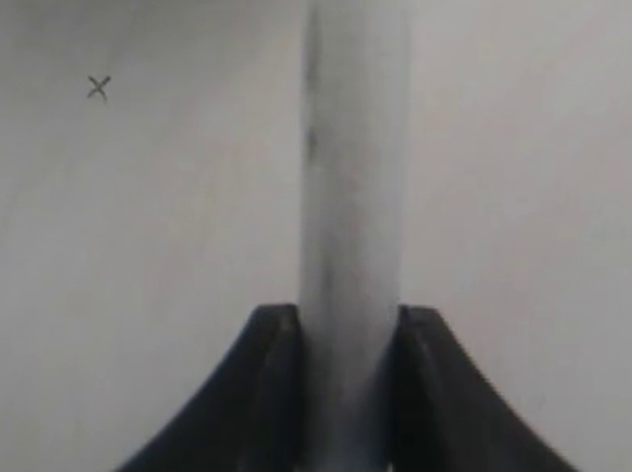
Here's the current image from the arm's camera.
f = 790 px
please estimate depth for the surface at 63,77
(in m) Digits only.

0.252

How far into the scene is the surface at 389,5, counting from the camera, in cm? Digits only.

8.6

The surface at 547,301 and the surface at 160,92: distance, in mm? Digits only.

149

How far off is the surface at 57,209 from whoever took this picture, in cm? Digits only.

25.9

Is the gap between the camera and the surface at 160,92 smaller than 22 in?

Yes.

